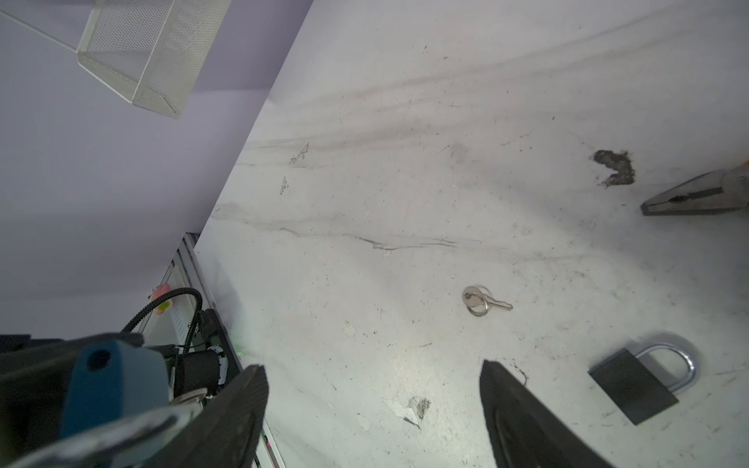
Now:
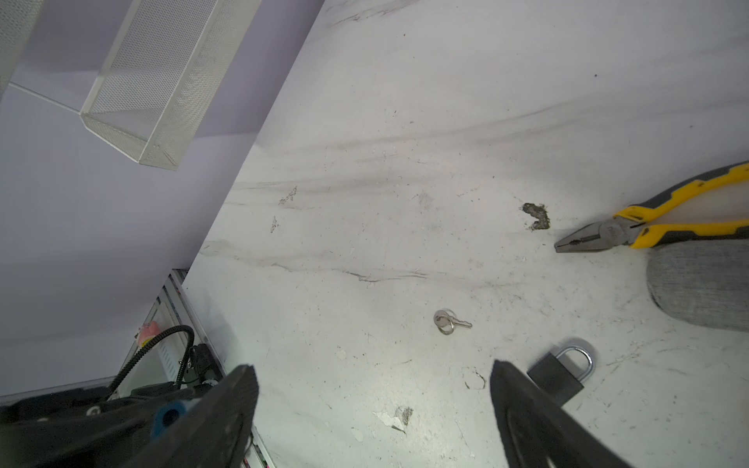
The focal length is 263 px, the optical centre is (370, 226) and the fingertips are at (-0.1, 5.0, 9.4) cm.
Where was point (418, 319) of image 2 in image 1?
[442, 296]
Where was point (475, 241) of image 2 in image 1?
[522, 201]
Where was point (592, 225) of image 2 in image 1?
[708, 176]
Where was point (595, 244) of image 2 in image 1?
[714, 201]
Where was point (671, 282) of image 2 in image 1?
out of view
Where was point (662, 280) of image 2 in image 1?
out of view
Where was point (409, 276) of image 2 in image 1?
[434, 244]
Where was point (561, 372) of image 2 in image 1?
[643, 377]
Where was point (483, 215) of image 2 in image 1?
[536, 167]
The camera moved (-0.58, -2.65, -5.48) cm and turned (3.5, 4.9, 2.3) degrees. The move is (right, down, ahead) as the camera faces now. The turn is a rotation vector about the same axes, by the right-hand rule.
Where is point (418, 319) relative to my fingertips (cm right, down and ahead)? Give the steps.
Same point in image 1: (442, 296)
Lens distortion: small, but non-square pixels can throw off triangulation
Depth ≈ 30.7 cm
Right of the camera ≈ 5.6 cm
Down from the camera ≈ 10.2 cm
Offset = (right, down, depth) - fingertips = (5.6, 10.2, 30.7) - (-0.1, 5.0, 9.4) = (5.7, 5.2, 21.3) cm
Between the fingers? no
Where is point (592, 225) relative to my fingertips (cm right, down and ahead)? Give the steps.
Same point in image 1: (708, 176)
Lens distortion: small
With the camera's turn undone = (708, 176) rotated by (-3.5, -4.9, -2.3) degrees = (650, 185)
Parallax in x = 650 - 592 = 58 px
Pixels from centre = 650 - 370 = 280 px
Depth = (focal length · move right - pixels from centre · move ahead) / parallax = (263 · (-0.58) - 280 · (-5.48)) / 58 = (-152.54 - (-1534.4)) / 58 = 1381.86 / 58 = 23.8 cm
Right of the camera = (x - centre x) · depth / focal length = (592 - 370) · 23.8 / 263 = 20.1 cm
Down from the camera = (y - centre y) · depth / focal length = (225 - 226) · 23.8 / 263 = -0.1 cm
Offset = (right, down, depth) - fingertips = (20.1, -0.1, 23.8) - (-0.1, 5.0, 9.4) = (20.2, -5.1, 14.4) cm
Between the fingers? no
